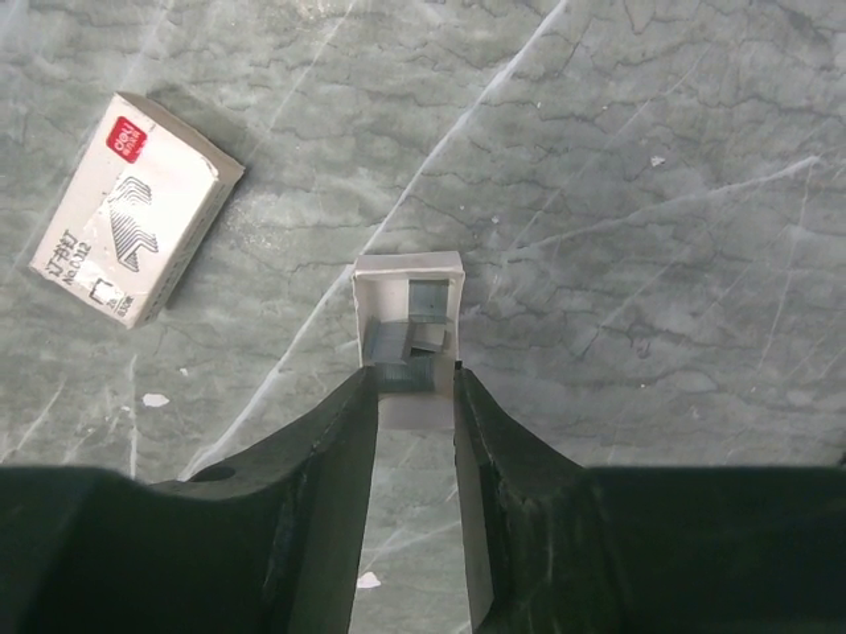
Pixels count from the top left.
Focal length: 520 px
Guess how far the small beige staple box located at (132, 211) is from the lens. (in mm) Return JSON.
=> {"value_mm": 128}
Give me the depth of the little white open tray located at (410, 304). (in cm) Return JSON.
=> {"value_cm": 15.7}
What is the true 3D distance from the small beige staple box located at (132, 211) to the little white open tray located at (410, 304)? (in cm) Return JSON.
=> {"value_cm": 7.7}
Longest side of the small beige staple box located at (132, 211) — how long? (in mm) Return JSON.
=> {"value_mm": 54}
